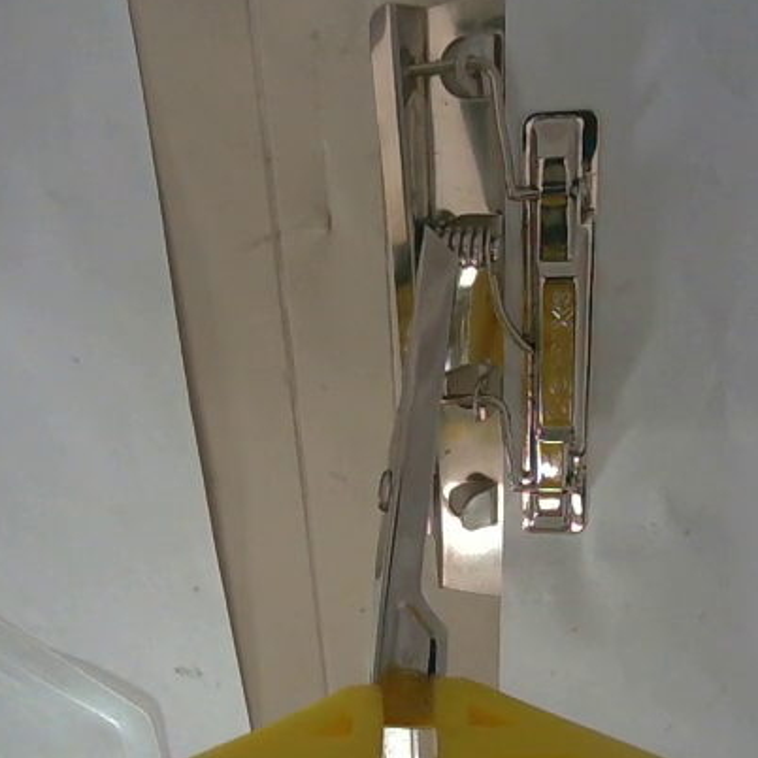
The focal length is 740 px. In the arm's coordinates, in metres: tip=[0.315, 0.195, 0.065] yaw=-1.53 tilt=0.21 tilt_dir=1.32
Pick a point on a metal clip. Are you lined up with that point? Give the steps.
Metal clip: pixel (419, 461)
Going straight down, the gripper lands at: (460, 536)
Offset right in the image: about -0.003 m
Offset up in the image: about 0.026 m
Image right, in the arm's axes = (cos(yaw), sin(yaw)) = (cos(-1.53), sin(-1.53)) = (0.041, -0.999)
Image up, in the arm's axes = (-sin(yaw), cos(yaw)) = (0.999, 0.041)
Move = offset right * image right + offset up * image up = -0.003 * (0.041, -0.999) + 0.026 * (0.999, 0.041) = (0.026, 0.004) m
New position = tip + move = (0.315, 0.195) + (0.026, 0.004) = (0.341, 0.199) m
Length of the move = sqrt(0.026^2 + 0.004^2) = 0.026 m
Lined up (within 0.02 m)? 0.026 >= 0.02, so no
